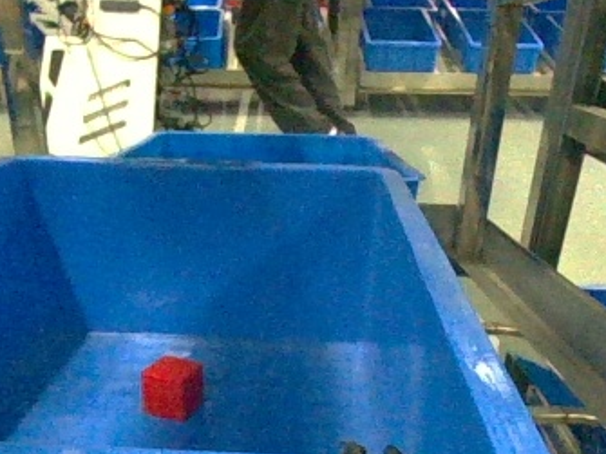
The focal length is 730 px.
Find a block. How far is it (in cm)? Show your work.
Pixel: (172, 384)
Edges: (172, 355), (172, 420)
Size in the image = 420 - 355 = 65 px
Real size ~ 5.1 cm
Distance = focal length * real size / size in the image = 730 * 5.1 / 65 = 57.3 cm
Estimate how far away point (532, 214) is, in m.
1.050
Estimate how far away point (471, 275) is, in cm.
103.3
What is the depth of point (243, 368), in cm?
64.5
